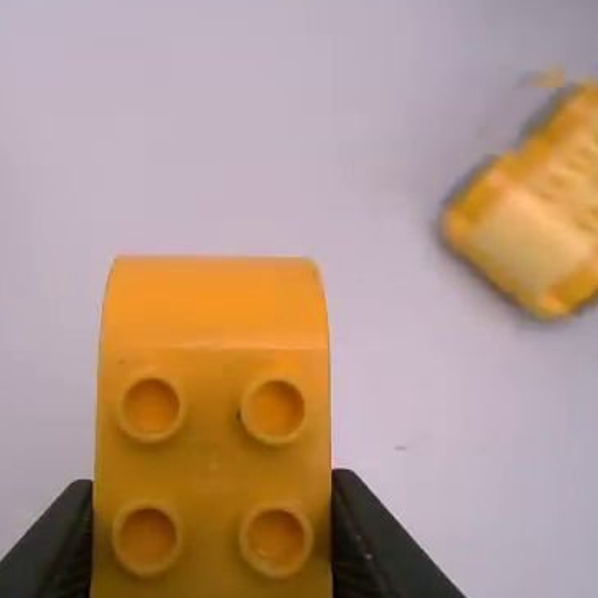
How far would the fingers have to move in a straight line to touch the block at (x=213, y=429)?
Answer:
0.018 metres
